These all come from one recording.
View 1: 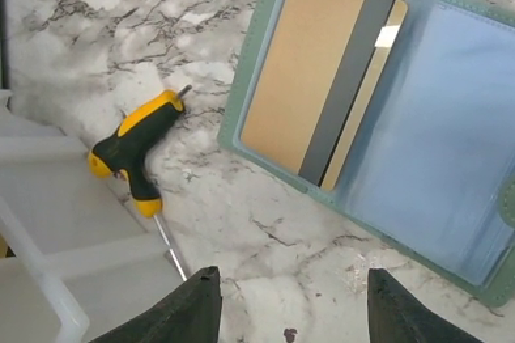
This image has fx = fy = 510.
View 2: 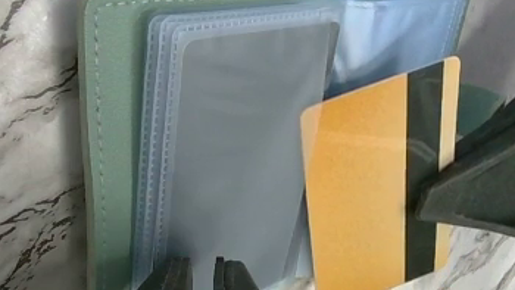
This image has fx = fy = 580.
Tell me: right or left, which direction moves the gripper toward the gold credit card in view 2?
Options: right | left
right
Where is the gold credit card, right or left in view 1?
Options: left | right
right
